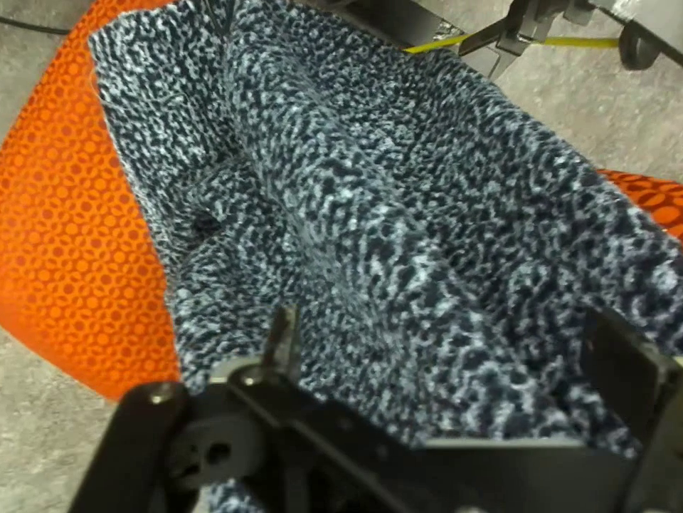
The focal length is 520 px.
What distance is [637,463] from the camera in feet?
0.264

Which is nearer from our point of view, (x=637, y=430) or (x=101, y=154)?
(x=637, y=430)

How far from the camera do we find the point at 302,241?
14.58 inches

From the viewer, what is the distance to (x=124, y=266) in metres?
0.609

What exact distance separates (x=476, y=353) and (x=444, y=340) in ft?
0.052

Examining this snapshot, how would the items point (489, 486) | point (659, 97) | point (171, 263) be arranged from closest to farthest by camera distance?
point (489, 486), point (171, 263), point (659, 97)

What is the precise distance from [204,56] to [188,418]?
0.508 m

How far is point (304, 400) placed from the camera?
105mm

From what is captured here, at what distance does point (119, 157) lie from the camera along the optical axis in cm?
56.7

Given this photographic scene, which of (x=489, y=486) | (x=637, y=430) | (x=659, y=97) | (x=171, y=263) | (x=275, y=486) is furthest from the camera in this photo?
(x=659, y=97)

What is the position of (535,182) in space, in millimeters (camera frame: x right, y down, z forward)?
(120, -46, 324)

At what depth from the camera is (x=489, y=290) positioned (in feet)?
1.062

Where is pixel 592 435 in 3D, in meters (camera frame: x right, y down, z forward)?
(0.114, 0.081, 0.237)

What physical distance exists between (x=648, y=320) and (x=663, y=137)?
39.37 inches

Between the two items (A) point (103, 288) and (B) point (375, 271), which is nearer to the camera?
(B) point (375, 271)

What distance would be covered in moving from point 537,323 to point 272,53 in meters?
0.305

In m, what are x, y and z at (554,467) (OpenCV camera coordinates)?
(0.037, 0.036, 0.090)

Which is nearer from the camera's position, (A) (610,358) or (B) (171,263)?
(A) (610,358)

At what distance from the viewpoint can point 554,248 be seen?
11.84 inches

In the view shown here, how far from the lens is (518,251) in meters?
0.325

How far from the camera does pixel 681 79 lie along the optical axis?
1.046m

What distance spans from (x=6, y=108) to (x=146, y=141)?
2.227 feet

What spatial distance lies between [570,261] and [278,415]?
236 mm
